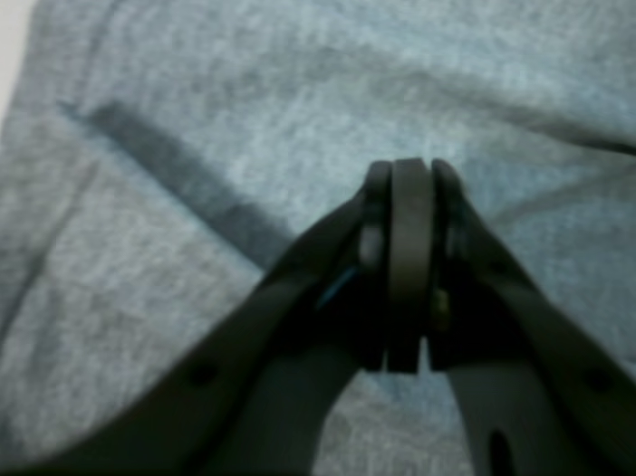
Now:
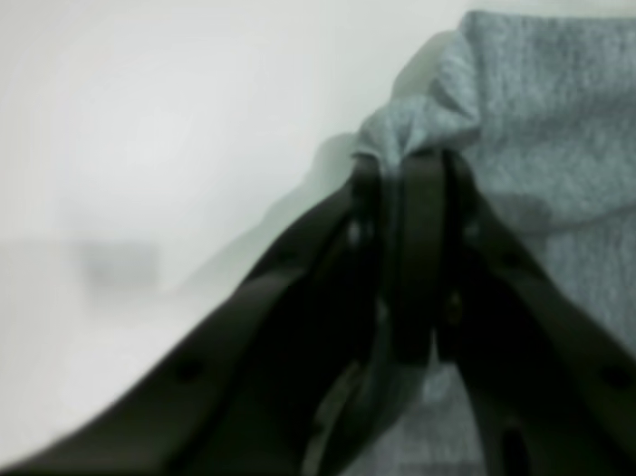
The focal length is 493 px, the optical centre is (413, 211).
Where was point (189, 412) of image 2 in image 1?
on the gripper
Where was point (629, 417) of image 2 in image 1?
on the gripper
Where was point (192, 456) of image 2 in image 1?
on the gripper
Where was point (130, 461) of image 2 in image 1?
on the gripper
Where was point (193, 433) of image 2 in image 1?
on the gripper
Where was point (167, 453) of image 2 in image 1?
on the gripper
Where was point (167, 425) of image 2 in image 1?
on the gripper
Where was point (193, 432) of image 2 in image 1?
on the gripper
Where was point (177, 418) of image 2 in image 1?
on the gripper
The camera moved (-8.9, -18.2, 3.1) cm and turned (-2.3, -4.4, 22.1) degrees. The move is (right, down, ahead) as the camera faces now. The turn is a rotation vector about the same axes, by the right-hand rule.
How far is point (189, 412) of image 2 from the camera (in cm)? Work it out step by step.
Same point in image 1: it moves with the camera, so can't triangulate
Depth ≈ 5.6 cm
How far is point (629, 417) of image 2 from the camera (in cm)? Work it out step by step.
Same point in image 1: it moves with the camera, so can't triangulate
Depth ≈ 5.7 cm
